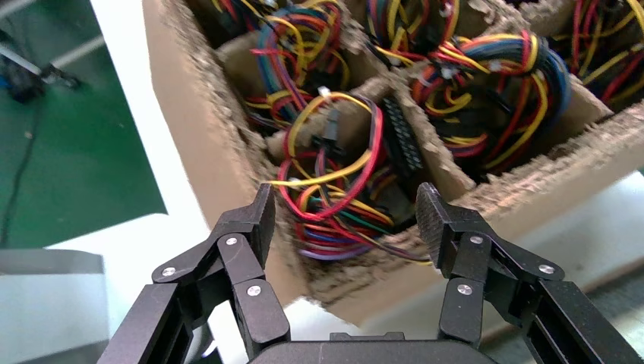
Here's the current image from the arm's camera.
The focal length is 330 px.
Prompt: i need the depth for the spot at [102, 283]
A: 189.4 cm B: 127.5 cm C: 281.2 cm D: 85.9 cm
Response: D

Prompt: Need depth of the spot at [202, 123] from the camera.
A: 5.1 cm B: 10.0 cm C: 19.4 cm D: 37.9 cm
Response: C

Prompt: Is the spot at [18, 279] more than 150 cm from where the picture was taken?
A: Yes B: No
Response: B

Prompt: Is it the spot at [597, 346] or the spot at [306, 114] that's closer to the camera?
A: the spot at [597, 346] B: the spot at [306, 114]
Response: A

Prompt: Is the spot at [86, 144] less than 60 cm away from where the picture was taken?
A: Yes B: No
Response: B

